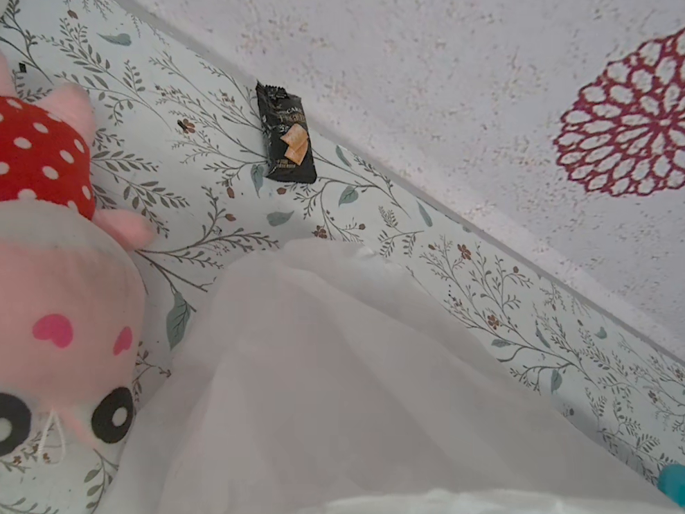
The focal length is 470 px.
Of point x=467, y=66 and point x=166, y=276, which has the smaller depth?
Point x=166, y=276
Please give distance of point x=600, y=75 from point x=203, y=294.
0.398 m
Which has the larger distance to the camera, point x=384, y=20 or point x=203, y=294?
Point x=384, y=20
